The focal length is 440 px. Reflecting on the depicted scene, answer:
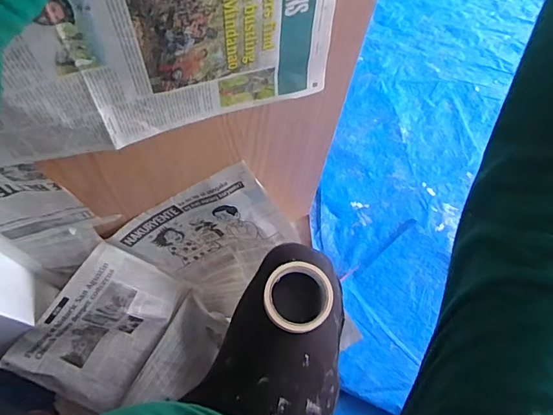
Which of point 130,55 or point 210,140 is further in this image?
point 210,140

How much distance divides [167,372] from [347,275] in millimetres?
456

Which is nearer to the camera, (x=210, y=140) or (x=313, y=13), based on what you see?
(x=313, y=13)

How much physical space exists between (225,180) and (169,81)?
1.020 feet

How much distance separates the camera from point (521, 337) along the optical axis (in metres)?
0.216

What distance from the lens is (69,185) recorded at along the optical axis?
2.126 ft

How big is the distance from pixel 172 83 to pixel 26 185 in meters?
0.266

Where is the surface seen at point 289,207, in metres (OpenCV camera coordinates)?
(0.030, -0.001, 1.005)

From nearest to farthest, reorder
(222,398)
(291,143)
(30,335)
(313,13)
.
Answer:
(313,13), (222,398), (291,143), (30,335)

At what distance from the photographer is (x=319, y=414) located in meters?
0.608

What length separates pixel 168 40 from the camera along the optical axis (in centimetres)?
43.0

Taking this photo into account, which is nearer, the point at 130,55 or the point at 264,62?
the point at 130,55

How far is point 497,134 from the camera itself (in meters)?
0.275

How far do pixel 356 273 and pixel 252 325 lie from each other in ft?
1.608

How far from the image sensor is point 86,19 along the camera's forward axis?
38.4 cm

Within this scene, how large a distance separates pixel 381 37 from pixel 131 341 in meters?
1.107

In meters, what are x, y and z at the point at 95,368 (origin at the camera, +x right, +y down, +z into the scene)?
(-0.364, 0.325, 0.896)

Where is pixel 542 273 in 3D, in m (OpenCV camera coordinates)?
(0.130, 0.032, 0.217)

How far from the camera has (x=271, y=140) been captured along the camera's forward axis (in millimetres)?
722

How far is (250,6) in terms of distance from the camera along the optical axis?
43.0 cm

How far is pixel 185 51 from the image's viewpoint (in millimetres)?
448

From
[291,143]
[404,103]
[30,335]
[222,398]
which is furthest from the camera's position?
[404,103]

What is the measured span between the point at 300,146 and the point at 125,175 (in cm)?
29.7
